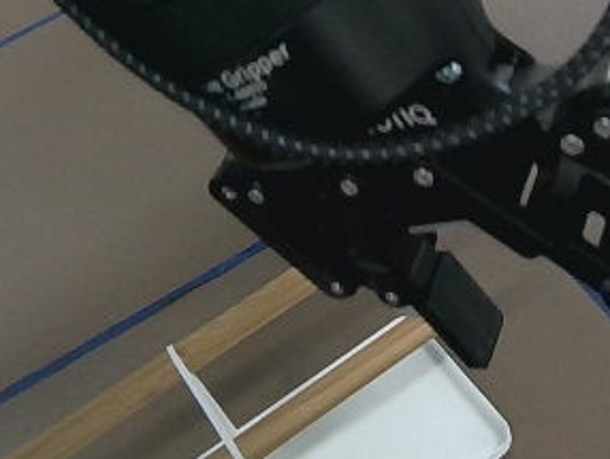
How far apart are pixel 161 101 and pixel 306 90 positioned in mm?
608

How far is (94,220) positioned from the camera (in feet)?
2.481

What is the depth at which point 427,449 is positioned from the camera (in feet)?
1.798

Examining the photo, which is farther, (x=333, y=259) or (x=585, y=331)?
(x=585, y=331)

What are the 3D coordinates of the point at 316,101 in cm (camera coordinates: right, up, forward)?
(0.3, 3.0, 23.2)

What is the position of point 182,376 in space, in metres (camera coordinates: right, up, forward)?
(-0.056, -0.067, 0.468)

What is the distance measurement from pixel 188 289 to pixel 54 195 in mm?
171

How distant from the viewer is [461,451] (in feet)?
1.772

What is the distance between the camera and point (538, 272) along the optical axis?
0.596m

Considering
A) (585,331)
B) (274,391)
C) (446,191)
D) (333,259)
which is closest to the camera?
(446,191)

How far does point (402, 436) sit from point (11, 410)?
265mm

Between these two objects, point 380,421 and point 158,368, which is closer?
point 158,368

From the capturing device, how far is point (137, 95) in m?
0.838

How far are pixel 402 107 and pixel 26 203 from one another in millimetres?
609

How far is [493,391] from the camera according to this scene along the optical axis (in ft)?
1.826

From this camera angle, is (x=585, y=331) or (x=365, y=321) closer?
(x=585, y=331)

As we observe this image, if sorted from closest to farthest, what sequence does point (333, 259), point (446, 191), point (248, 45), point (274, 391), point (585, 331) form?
point (248, 45) → point (446, 191) → point (333, 259) → point (585, 331) → point (274, 391)

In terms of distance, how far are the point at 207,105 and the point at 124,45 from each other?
23mm

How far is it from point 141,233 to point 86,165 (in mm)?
103

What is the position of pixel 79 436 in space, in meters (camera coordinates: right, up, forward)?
(-0.102, -0.094, 0.467)

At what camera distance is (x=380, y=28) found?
224mm

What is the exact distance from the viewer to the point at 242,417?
0.602 m

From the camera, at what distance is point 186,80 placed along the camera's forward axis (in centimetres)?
23.2
